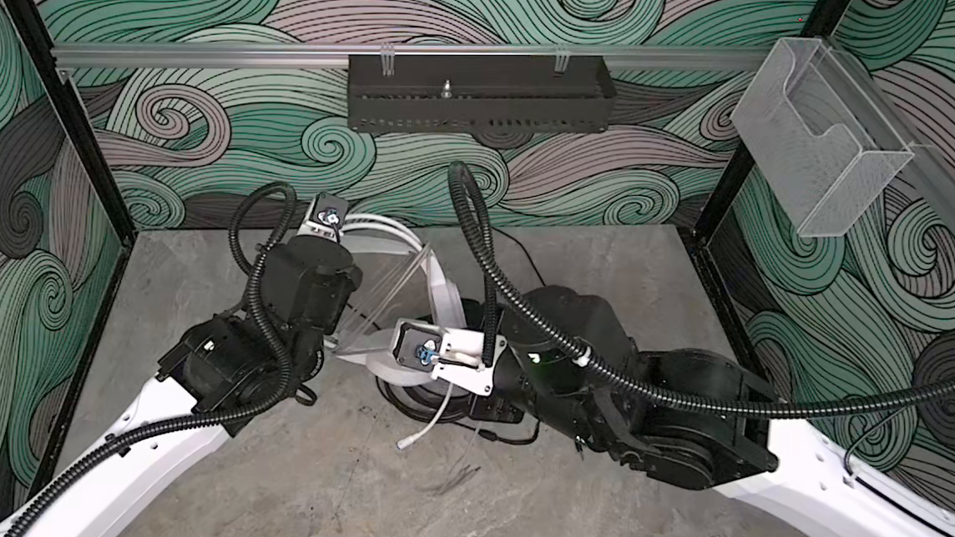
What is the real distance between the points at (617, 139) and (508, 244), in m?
0.28
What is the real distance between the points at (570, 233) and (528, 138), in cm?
23.9
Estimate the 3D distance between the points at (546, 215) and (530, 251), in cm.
11.2
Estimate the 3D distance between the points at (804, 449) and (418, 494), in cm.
58.8
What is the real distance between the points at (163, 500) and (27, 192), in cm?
52.3
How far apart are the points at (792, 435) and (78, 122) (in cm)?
111.7
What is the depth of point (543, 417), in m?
0.46
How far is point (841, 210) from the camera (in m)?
0.79
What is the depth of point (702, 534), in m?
0.85
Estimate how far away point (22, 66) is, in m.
0.95
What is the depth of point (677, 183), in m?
1.22
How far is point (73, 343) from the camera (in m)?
1.08
